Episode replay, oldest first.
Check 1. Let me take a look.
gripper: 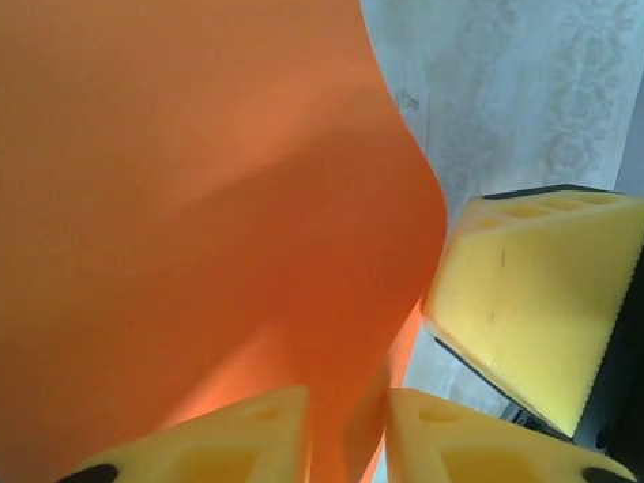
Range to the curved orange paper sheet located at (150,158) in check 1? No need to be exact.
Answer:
It's about 82 millimetres away.
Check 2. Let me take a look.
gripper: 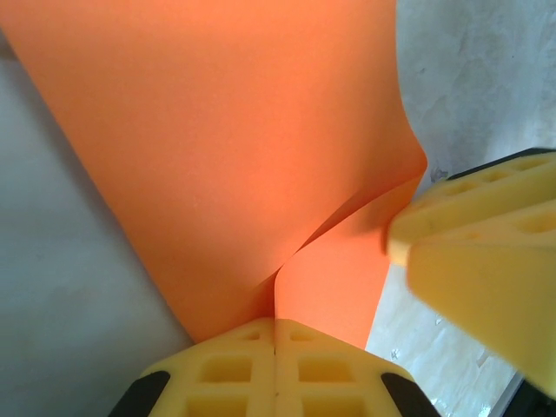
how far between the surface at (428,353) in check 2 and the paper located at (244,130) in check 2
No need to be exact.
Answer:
My estimate is 153 millimetres.
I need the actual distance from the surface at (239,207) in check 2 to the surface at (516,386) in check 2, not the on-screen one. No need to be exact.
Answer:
That's roughly 351 millimetres.
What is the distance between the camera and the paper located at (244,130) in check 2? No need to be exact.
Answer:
Somewhere near 77 millimetres.
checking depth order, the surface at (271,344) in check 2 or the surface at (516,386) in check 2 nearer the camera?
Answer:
Closer: the surface at (271,344) in check 2
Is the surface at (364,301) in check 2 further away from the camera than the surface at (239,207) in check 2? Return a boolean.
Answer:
True
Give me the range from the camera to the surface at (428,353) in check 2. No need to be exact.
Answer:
That's 169 millimetres.
